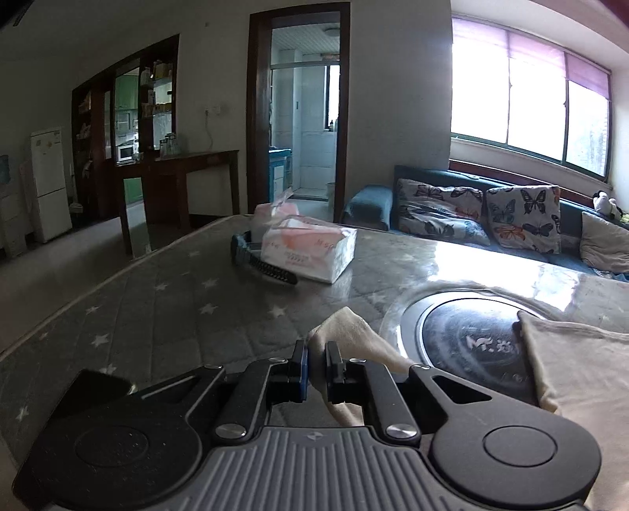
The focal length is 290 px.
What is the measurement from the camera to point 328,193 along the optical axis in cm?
394.4

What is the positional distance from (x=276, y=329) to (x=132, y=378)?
165 mm

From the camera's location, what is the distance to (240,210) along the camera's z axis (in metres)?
2.552

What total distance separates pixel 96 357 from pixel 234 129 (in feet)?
8.102

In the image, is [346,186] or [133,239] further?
[133,239]

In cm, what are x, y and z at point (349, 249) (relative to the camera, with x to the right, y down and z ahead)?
(4.8, -4.3, 43.8)

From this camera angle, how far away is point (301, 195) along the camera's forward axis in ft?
14.019

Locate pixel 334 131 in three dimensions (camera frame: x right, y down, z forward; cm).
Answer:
(24.8, -212.5, 387.1)

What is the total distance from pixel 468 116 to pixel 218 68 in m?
2.390

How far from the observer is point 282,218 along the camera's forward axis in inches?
18.59

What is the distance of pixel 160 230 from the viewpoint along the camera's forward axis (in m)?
2.754

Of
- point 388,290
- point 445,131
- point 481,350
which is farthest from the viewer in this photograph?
point 445,131

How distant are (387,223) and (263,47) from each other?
1.973m

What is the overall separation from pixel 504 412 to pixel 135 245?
2968mm

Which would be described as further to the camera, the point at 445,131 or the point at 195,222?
the point at 195,222

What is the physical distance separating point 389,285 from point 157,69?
3.271m

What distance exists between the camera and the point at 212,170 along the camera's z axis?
7.666 feet

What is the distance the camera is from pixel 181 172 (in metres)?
1.715

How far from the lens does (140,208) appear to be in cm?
331.1

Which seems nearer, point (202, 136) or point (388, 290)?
point (388, 290)

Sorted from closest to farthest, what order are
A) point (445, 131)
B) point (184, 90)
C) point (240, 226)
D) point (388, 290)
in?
point (388, 290) < point (240, 226) < point (445, 131) < point (184, 90)

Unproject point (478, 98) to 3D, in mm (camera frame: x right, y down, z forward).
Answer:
(1574, -1749, 2130)

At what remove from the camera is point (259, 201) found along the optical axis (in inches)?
101.05
